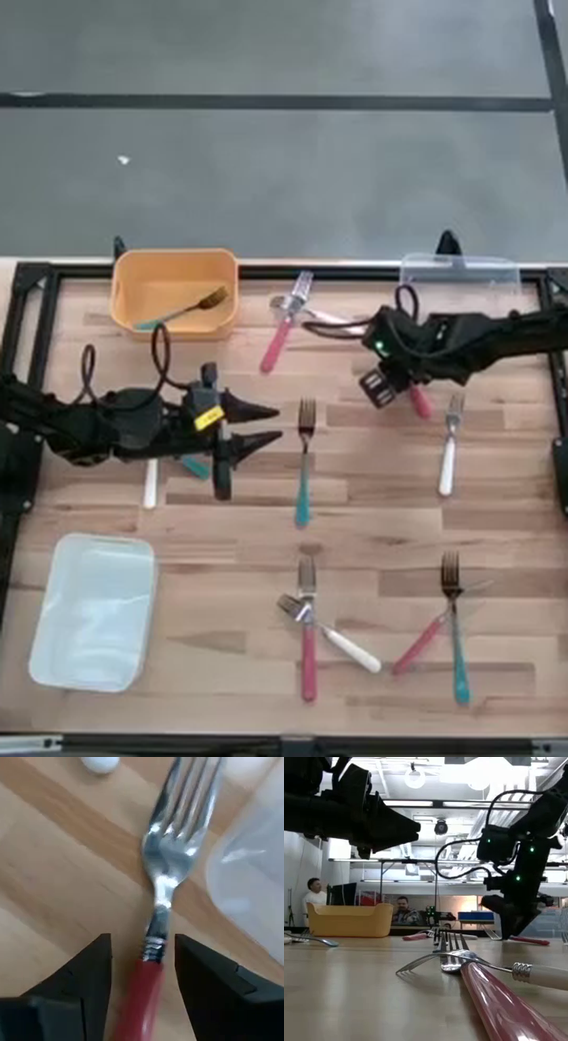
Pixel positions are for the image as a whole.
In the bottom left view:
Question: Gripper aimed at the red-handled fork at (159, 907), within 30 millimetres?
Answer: yes

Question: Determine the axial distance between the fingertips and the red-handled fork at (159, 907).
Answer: 1.2 centimetres

